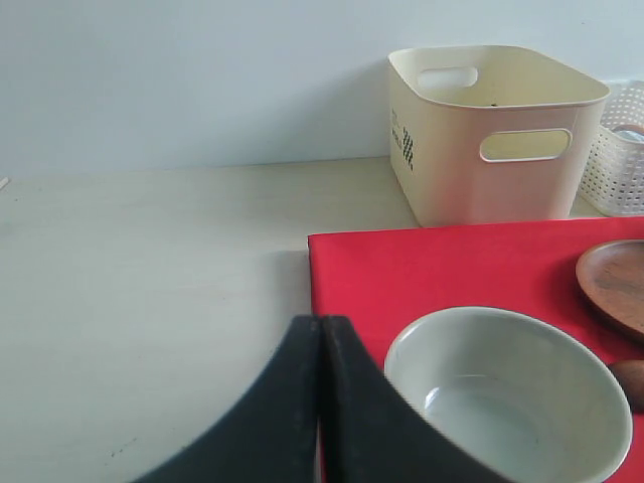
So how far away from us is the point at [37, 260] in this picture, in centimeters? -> Approximately 49.1 centimeters.
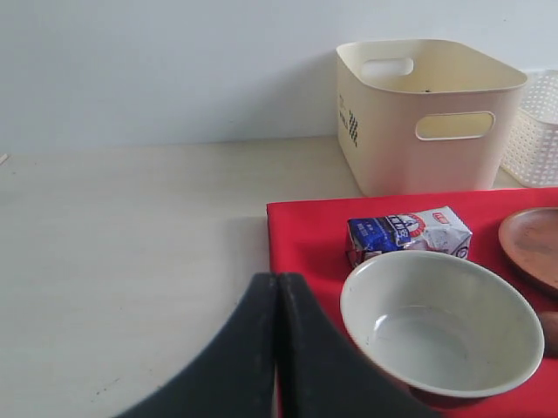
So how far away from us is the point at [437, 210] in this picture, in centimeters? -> Approximately 38.4 centimeters.
